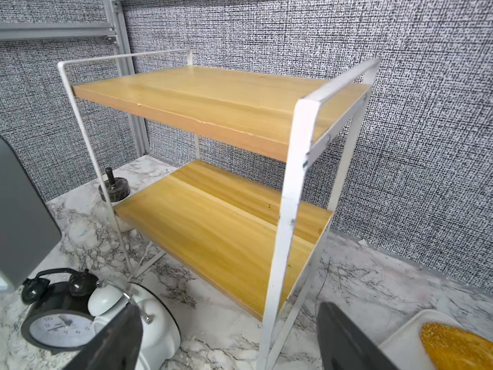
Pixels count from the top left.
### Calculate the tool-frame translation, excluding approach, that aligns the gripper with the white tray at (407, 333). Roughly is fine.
Go 11 inches right and 11 inches down.

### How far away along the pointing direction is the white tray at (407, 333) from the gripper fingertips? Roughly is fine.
7 inches.

